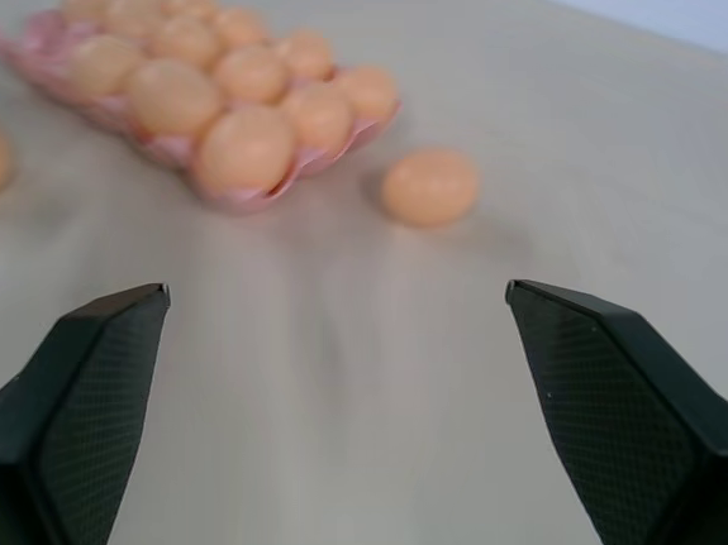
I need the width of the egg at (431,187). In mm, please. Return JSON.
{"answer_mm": 44}
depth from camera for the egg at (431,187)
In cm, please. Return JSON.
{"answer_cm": 21.9}
